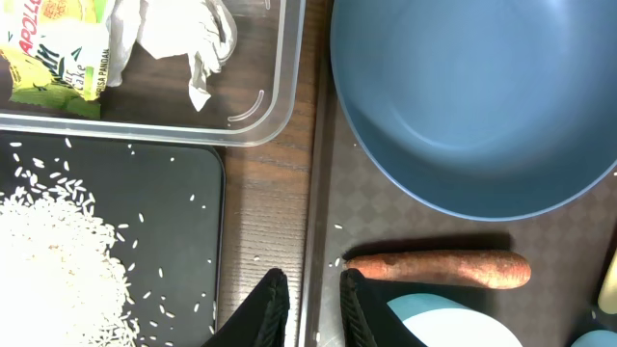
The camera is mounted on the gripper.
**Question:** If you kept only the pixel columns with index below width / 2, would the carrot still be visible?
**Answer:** no

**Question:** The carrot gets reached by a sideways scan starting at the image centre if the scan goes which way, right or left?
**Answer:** right

